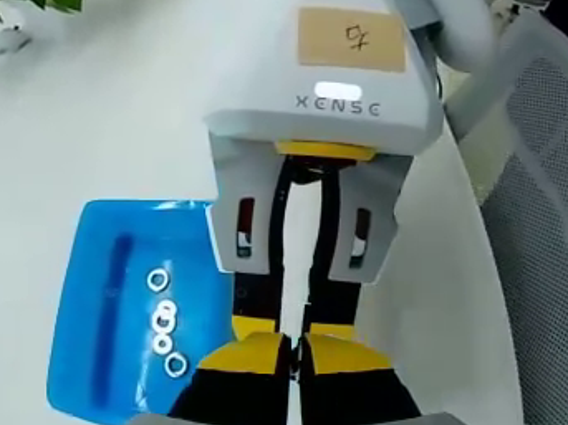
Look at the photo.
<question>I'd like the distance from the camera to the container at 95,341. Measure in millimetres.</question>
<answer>238 mm.</answer>
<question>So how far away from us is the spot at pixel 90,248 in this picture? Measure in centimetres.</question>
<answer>24.7 cm.</answer>
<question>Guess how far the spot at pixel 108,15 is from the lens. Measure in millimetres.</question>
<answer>519 mm.</answer>
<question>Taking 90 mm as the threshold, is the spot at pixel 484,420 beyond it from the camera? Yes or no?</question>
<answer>Yes.</answer>
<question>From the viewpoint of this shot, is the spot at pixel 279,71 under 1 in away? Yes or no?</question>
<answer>No.</answer>
